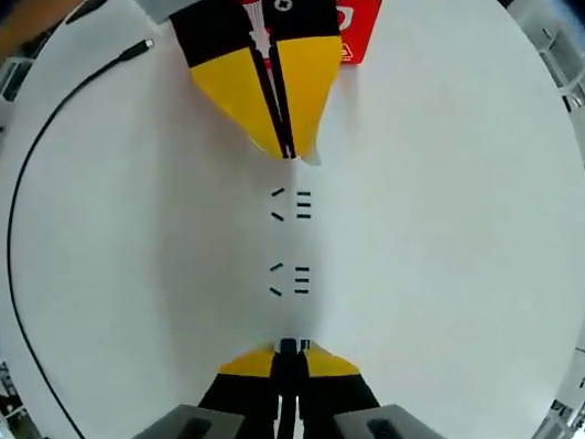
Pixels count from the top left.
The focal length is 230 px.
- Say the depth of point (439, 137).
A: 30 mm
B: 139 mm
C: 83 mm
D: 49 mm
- B
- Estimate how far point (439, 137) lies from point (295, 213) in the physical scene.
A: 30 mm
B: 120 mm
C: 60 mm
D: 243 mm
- B
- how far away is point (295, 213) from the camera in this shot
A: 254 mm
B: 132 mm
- B
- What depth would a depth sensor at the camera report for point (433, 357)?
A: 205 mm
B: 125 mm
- B
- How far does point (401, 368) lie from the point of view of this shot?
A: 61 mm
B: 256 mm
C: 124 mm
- C
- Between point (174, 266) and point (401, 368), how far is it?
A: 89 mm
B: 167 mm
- B
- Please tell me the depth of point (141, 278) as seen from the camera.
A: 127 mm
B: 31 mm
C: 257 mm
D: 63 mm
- A
